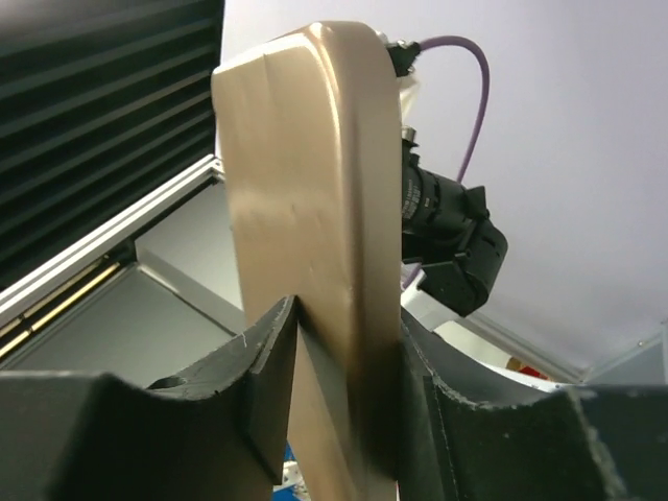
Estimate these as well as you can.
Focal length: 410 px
At what distance from the camera does the lid at (302, 188) appear? I need it in metres.
Approximately 0.12 metres

Tell which is farther away: the point at (473, 116) or the point at (332, 302).
The point at (473, 116)

Quick one: the point at (255, 143) nearer the lens than the point at (21, 350)?
Yep

Could you figure out which of the point at (223, 480) and the point at (329, 460) is farther away?
The point at (329, 460)

